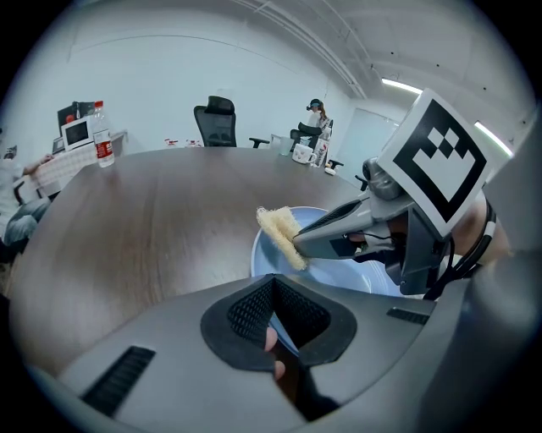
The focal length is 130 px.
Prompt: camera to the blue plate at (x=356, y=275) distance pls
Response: 17.9 cm

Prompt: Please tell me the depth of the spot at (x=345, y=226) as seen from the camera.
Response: 9.4 cm

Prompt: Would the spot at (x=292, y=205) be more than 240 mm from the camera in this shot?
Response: Yes

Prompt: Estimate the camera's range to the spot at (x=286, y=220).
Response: 17.8 cm

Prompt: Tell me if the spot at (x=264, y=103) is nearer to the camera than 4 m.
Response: Yes

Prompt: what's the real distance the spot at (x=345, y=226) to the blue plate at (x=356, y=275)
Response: 15.2 cm

